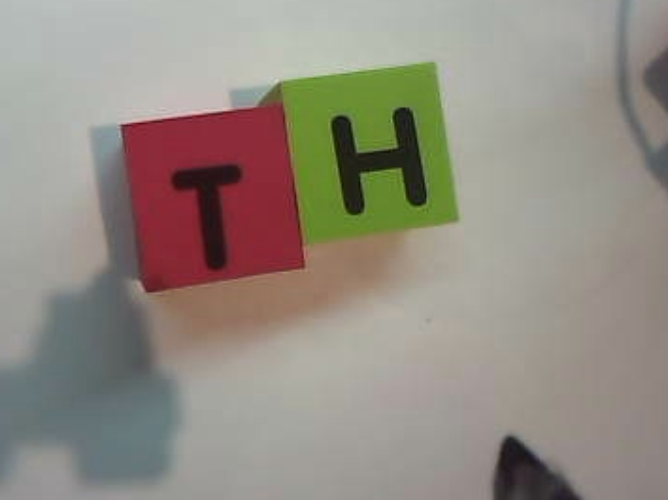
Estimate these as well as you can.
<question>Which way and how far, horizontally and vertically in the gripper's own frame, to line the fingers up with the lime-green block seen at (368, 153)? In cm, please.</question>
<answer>right: 5cm; down: 6cm</answer>
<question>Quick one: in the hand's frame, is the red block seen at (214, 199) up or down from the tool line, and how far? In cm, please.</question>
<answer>down: 6cm</answer>
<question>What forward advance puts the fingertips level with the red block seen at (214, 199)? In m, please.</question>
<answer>~0.15m</answer>
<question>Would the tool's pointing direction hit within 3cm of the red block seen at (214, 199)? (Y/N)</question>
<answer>N</answer>
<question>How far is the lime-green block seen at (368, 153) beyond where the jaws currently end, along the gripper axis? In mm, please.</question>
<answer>~163mm</answer>
